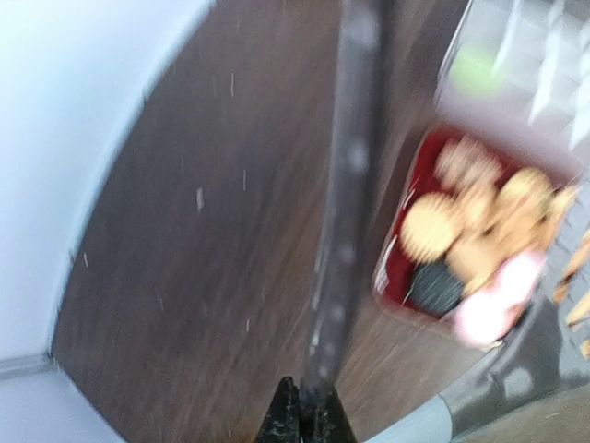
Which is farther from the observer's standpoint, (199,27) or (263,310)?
(199,27)

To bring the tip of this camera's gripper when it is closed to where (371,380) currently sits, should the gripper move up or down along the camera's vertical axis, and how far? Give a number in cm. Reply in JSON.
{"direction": "down", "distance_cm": 8.0}

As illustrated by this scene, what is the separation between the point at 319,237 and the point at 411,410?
0.182m

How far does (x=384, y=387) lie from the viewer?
0.813 feet

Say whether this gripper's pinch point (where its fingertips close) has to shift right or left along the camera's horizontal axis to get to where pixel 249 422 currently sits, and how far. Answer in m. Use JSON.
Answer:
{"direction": "left", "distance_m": 0.056}

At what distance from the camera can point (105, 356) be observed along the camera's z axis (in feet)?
1.091

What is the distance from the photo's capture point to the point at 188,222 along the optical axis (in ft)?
1.034

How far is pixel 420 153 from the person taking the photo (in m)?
0.252

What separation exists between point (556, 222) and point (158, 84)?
1.556ft

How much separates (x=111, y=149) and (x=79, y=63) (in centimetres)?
13.1

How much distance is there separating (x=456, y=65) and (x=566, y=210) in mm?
171

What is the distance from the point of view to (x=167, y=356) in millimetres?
307

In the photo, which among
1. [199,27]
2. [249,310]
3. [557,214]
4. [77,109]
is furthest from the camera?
[199,27]

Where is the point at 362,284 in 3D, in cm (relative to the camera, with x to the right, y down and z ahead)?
(5.2, 4.6, 26.4)

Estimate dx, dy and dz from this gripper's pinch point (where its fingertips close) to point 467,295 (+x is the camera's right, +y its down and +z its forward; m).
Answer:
(0.131, -0.001, 0.129)

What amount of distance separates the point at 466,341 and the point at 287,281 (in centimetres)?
17.1

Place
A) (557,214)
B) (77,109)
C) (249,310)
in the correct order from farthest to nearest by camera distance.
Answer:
1. (77,109)
2. (249,310)
3. (557,214)

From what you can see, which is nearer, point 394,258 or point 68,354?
point 394,258

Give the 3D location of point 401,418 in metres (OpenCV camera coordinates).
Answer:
(0.090, 0.171, 0.240)

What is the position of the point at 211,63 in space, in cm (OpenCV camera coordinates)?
(-11.3, -20.7, 33.5)

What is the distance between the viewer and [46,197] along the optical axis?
1.057ft

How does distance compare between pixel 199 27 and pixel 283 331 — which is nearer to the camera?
pixel 283 331

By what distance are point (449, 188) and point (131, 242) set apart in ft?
1.141

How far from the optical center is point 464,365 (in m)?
0.232

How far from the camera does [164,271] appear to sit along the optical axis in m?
0.318

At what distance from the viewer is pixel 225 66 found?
32.8 cm

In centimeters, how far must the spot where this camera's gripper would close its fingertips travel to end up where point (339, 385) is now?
18.9
